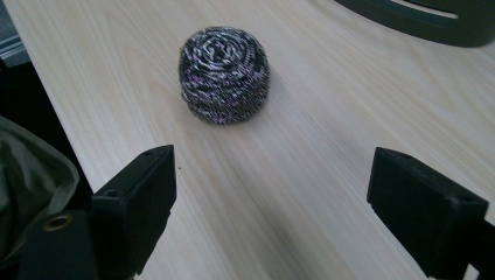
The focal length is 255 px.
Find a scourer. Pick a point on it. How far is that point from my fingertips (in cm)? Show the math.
Where the fingertips would meet: pixel (267, 154), depth: about 11.2 cm
Scourer: pixel (226, 72), depth: about 14.9 cm
Ahead = object depth - fingertip depth = 14.9 - 11.2 = 3.7 cm
Right of the fingertips: about -2.1 cm
Down from the fingertips: about -4.6 cm
Distance = sqrt(ahead^2 + right^2 + down^2) = sqrt(3.7^2 + (-2.1)^2 + (-4.6)^2) = 6.3 cm
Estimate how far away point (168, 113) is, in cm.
18.2
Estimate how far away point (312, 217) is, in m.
0.157
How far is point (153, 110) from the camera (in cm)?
18.3
